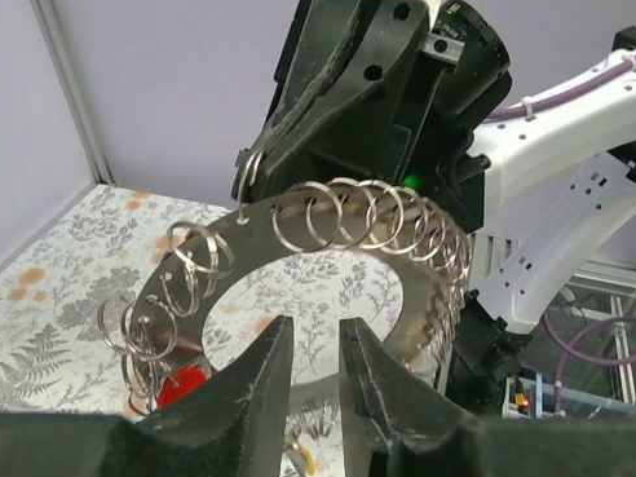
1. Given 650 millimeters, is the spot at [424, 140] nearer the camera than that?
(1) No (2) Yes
(2) Yes
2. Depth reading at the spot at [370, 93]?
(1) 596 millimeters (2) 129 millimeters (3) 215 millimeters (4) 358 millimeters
(3) 215 millimeters
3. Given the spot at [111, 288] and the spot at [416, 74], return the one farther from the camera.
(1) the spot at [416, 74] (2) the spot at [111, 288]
(2) the spot at [111, 288]
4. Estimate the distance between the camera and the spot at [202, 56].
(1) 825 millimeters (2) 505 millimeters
(1) 825 millimeters
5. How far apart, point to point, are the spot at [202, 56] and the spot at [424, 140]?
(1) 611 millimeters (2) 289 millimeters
(1) 611 millimeters
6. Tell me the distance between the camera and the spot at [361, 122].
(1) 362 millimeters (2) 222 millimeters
(2) 222 millimeters
